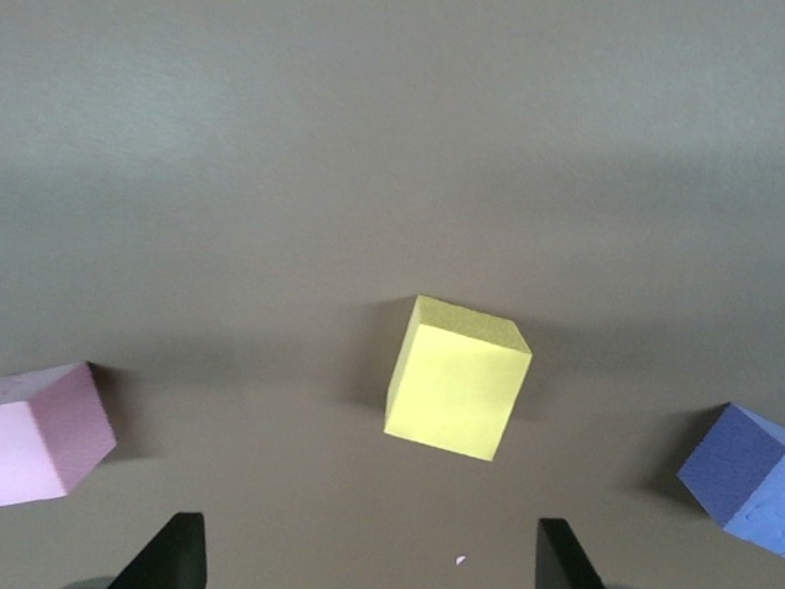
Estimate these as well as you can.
The side of the gripper that the yellow cube at (458, 381) is on is the right.
The left/right gap between the gripper fingers and the purple cube at (774, 485) measures 8 in to the right.
Along the gripper's pointing direction, the yellow cube at (458, 381) lies ahead of the fingertips by 5 in.
In the pointing direction, the distance still to close between the jaws and the purple cube at (774, 485) is 5 in.
